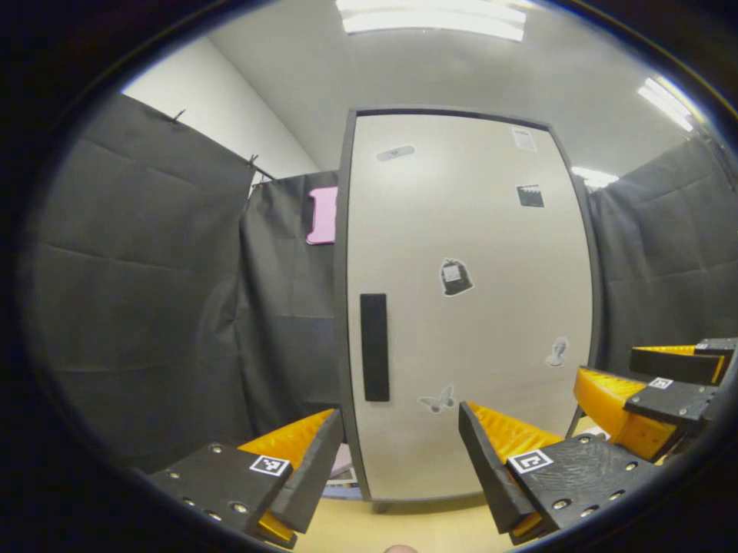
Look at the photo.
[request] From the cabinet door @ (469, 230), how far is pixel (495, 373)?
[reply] 21.4 cm
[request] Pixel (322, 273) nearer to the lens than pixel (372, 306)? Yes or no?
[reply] no
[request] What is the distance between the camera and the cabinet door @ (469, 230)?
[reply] 28.7 cm
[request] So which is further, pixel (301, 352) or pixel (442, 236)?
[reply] pixel (301, 352)
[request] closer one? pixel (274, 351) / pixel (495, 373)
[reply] pixel (495, 373)
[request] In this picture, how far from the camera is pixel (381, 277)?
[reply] 29.8 cm
